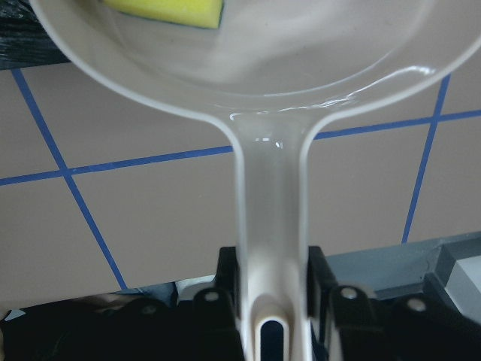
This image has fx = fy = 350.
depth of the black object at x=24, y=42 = 25.7 centimeters
